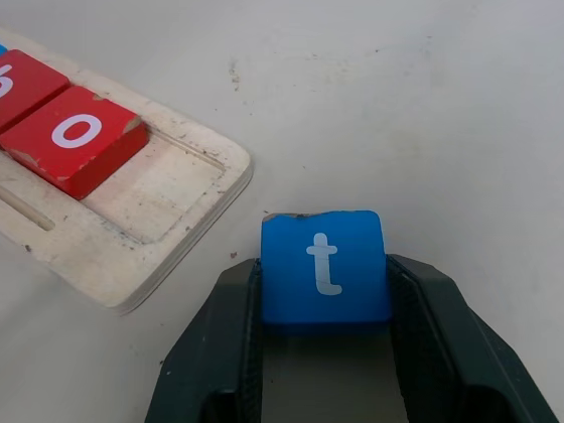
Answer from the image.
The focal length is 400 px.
From the camera's angle, does the red letter block at 80,138 head right if it's pushed at the blue block at 323,260?
yes
From the camera's view, does putting your hand on the left side of the blue block at 323,260 and pushing move the blue block at 323,260 toward the red letter block at 80,138?
no
